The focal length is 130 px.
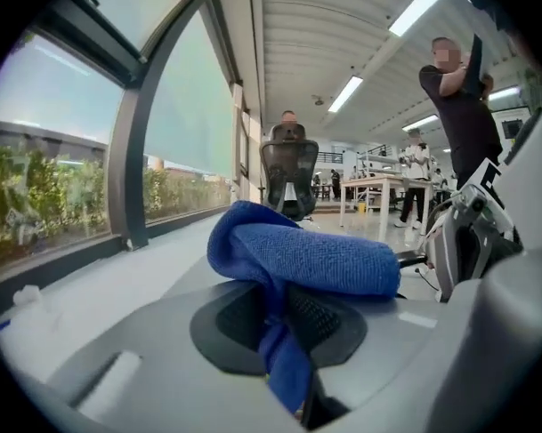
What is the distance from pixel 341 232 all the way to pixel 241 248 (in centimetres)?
198.7

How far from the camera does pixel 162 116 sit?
0.48 m

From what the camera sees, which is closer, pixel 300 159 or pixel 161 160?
pixel 161 160

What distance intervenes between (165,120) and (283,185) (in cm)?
94.5

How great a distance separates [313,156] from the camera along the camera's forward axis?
1.07 metres

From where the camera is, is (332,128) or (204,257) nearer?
(204,257)

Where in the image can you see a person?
(457, 102)

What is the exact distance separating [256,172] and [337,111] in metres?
2.54

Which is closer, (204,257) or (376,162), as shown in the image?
(204,257)

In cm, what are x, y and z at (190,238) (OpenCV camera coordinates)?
(-32.0, 9.0, 48.4)

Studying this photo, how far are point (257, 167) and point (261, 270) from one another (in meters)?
2.94

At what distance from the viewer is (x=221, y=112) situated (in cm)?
127.9

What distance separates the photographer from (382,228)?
1226 mm

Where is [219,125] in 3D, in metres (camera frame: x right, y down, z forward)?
(-0.590, -1.029, 1.291)

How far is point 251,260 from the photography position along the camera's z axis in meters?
0.10

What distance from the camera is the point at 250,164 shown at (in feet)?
9.16

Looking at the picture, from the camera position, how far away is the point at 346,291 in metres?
0.07

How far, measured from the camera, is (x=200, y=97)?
0.80m

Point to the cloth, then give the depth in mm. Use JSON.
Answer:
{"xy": [300, 260], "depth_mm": 80}
